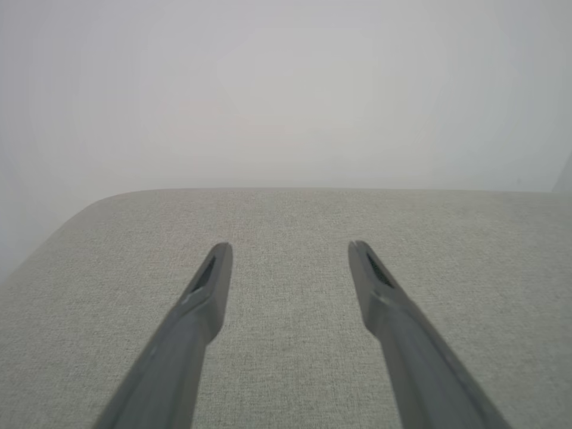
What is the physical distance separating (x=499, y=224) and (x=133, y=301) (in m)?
0.43

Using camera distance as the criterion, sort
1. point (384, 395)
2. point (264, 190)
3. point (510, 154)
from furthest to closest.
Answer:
point (510, 154), point (264, 190), point (384, 395)

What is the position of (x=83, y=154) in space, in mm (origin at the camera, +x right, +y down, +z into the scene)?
(-401, -119, 572)

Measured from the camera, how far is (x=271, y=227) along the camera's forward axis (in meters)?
0.36

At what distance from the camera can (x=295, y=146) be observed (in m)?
0.60

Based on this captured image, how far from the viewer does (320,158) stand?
61.9cm

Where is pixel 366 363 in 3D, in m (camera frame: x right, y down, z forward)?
(0.059, 0.109, 0.215)

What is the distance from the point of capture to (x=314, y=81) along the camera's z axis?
52.9 cm

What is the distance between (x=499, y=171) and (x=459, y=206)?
387 mm

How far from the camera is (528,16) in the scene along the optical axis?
19.00 inches

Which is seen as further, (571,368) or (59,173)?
(59,173)

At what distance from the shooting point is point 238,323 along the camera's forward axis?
242 mm

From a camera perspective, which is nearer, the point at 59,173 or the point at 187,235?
the point at 187,235

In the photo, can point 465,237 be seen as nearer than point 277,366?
No

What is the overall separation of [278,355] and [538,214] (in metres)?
0.41

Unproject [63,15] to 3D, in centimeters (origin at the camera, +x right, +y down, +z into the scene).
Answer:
(-35.2, -31.5, 43.6)

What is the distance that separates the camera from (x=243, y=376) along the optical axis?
21.0cm

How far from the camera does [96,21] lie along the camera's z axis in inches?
17.57

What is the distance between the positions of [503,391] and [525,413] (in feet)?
0.06

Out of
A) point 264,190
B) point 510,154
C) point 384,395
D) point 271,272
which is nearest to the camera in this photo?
point 384,395

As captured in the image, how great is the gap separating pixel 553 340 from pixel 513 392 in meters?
0.07

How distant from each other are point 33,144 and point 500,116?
0.95m

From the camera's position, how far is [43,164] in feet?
1.89
